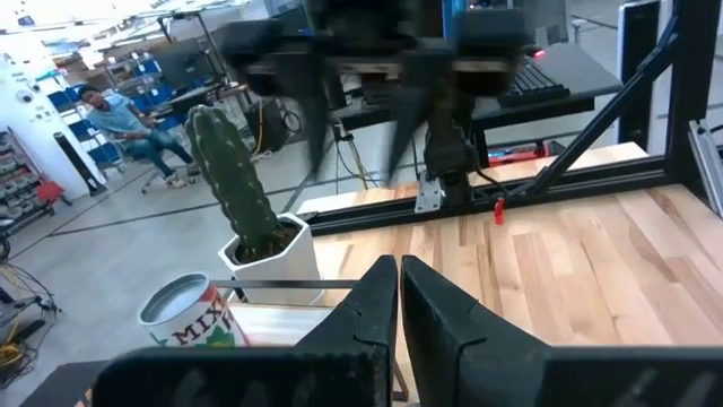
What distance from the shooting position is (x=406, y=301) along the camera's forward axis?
9.0cm

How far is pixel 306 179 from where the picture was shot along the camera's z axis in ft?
11.359

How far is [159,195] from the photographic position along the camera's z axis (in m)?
4.576

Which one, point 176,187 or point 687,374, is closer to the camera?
point 687,374

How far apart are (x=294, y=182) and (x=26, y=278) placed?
244.0cm

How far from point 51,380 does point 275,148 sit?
329.0cm

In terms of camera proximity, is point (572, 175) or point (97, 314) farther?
point (97, 314)

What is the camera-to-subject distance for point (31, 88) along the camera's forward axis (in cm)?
474.6

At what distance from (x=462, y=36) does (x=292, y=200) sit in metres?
3.131

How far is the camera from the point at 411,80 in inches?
8.27

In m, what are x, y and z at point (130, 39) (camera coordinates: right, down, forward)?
(-3.210, -2.300, 4.961)

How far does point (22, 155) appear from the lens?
4.694 metres

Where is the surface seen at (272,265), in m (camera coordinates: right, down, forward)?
(-0.129, 0.082, 0.514)

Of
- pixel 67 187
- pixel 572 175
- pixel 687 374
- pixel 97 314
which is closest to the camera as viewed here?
pixel 687 374

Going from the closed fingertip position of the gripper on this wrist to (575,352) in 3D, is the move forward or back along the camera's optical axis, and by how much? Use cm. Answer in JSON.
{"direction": "back", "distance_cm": 7.4}

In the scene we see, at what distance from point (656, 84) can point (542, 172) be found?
0.206 meters

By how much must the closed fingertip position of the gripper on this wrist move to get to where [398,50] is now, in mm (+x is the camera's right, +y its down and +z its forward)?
(11, -116, 116)

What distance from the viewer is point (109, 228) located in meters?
4.045

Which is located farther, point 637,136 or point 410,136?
point 637,136

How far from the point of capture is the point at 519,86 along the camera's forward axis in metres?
0.982

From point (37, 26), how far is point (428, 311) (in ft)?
22.045

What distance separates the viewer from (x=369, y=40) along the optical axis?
22.5cm

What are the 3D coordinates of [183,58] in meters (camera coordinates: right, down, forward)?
(-2.144, -1.758, 4.296)

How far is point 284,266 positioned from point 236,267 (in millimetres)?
66

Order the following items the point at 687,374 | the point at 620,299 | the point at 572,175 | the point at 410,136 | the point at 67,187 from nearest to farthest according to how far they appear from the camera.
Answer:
the point at 687,374
the point at 410,136
the point at 620,299
the point at 572,175
the point at 67,187

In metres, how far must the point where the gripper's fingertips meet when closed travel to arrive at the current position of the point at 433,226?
0.605

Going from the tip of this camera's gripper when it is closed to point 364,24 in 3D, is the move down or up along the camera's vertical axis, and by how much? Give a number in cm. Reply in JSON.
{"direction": "up", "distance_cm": 13.0}
